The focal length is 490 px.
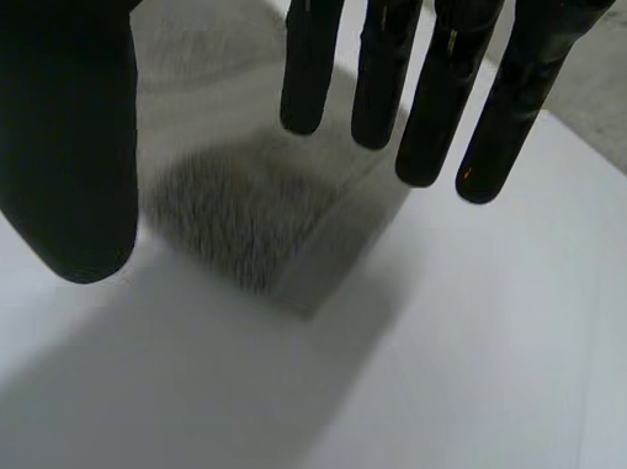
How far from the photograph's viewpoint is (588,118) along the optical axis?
0.561 meters

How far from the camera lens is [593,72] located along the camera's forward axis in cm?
54.0

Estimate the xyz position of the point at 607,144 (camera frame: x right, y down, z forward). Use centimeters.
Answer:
(34.0, -10.4, 56.2)

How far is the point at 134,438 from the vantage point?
0.139 meters

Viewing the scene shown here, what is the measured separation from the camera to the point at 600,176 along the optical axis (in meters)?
0.500

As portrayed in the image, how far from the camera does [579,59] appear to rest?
0.541 metres

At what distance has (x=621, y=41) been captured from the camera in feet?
1.693

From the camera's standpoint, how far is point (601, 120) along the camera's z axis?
1.824 ft

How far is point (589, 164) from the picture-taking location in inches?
20.15

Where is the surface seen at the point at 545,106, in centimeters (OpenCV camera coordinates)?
(27.4, -15.2, 57.8)

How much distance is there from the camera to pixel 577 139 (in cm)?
55.5
